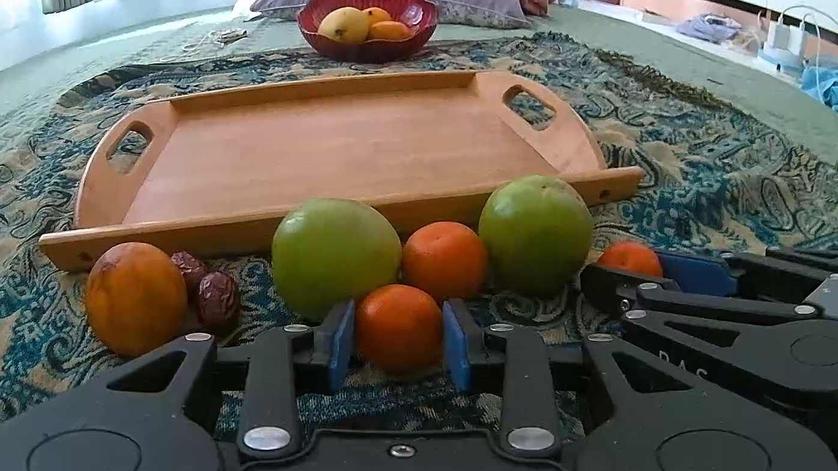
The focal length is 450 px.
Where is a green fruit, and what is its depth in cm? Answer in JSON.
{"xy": [536, 228], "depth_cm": 19.4}
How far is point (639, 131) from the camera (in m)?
0.374
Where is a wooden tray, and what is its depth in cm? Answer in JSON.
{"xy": [422, 146], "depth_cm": 33.3}
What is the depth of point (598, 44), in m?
0.787
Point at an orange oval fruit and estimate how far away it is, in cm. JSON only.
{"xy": [445, 258], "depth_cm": 19.4}
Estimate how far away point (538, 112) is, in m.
0.414
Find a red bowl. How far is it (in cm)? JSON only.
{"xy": [405, 5], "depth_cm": 69.4}
